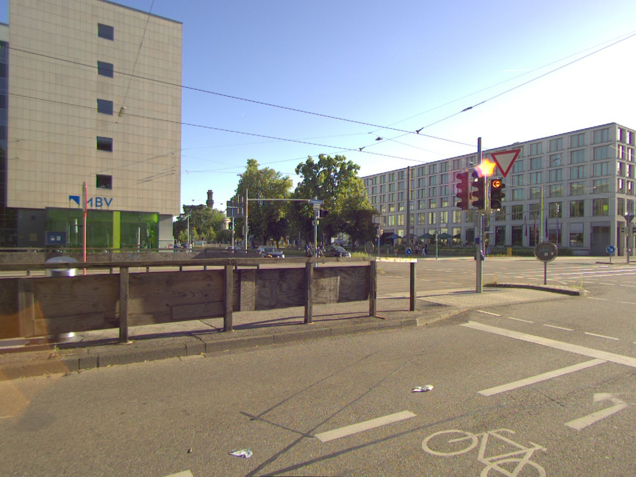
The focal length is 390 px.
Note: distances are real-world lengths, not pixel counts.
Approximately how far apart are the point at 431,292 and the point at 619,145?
276ft

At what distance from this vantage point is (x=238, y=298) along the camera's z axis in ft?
19.3

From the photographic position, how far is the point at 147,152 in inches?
1454

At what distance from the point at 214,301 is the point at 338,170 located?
207 ft

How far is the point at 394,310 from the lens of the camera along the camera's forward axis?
7.78m

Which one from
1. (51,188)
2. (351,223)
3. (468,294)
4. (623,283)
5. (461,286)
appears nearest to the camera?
(468,294)

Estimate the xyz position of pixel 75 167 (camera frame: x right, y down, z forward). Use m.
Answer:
(-21.52, -6.03, 33.64)

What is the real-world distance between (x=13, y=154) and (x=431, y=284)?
114ft

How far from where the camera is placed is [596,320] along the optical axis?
7873mm

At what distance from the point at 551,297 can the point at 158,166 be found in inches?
1398

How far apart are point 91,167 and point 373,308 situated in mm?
34774

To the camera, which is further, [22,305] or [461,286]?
[461,286]

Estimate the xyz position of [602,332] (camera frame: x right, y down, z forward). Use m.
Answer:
(4.84, 1.55, 6.93)

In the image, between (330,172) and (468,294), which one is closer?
(468,294)

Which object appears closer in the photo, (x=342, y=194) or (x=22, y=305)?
(x=22, y=305)

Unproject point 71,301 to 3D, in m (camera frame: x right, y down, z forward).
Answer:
(-3.06, 0.75, 4.69)

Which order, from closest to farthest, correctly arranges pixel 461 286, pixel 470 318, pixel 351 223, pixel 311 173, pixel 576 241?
pixel 470 318, pixel 461 286, pixel 351 223, pixel 311 173, pixel 576 241

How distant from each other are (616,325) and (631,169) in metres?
89.0

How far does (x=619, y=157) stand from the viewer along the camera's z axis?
244ft

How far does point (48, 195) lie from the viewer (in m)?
32.5

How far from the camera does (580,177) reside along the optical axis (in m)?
76.6

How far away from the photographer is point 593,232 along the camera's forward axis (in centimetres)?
7484

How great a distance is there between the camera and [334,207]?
62.9 meters
